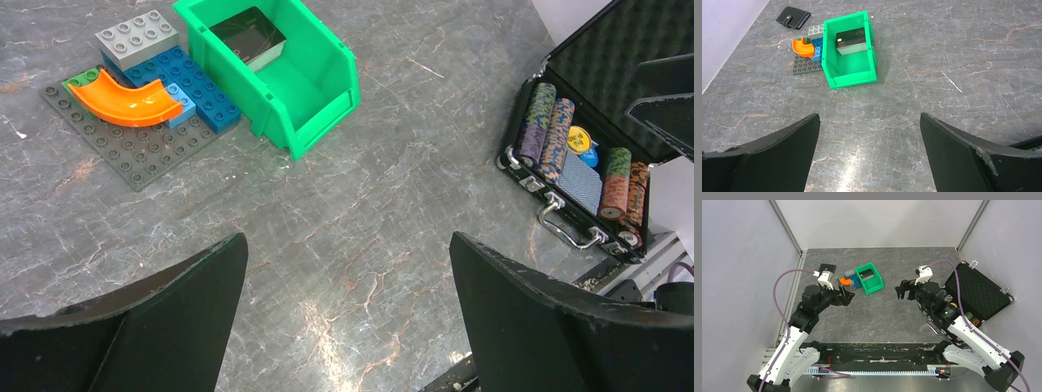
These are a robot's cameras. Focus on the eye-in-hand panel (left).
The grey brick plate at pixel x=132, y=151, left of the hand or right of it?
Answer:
Left
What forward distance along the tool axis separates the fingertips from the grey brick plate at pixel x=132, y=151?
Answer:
~17 cm
